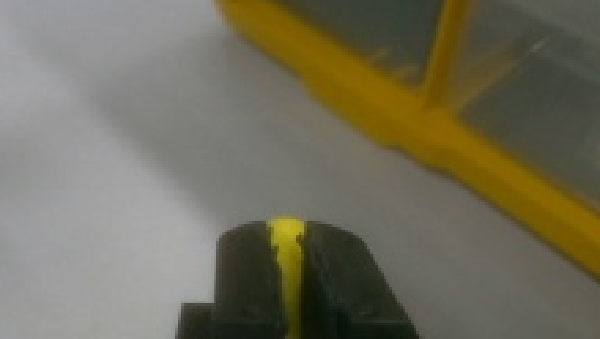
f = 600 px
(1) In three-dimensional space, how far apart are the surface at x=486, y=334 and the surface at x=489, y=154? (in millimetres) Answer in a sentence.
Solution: It's about 72 millimetres.
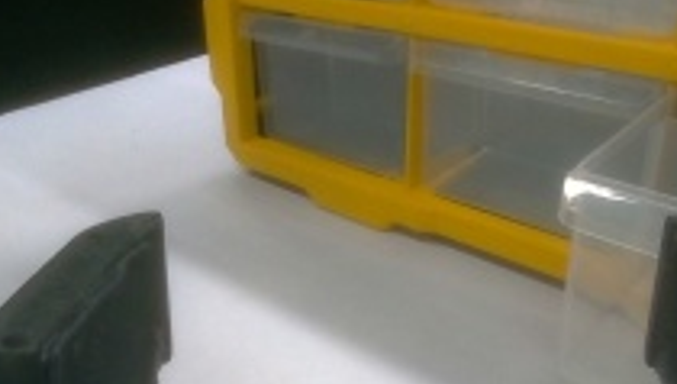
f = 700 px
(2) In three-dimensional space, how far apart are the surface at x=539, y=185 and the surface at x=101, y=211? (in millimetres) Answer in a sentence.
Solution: It's about 245 millimetres.
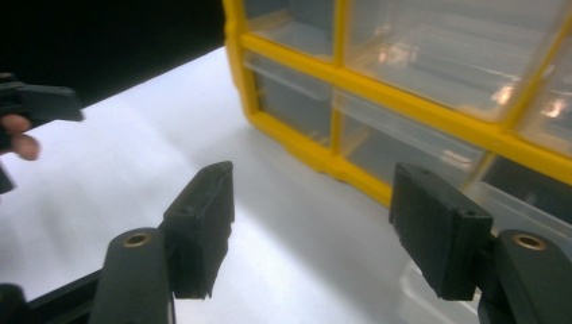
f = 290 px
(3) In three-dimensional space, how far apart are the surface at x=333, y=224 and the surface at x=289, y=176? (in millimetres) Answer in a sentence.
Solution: It's about 75 millimetres.
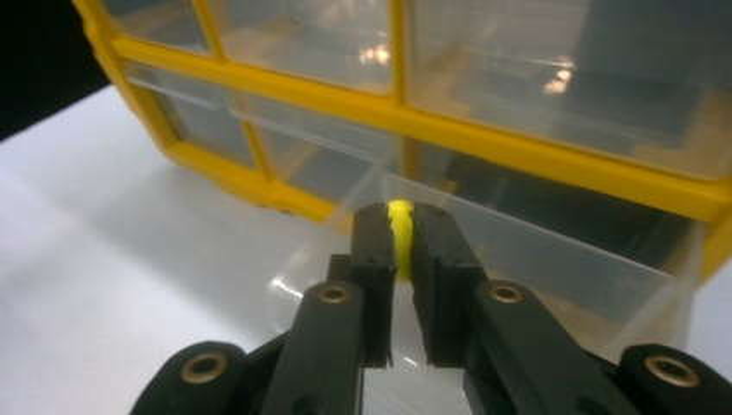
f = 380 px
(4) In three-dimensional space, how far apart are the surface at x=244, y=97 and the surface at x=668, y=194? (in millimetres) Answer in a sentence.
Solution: It's about 209 millimetres.
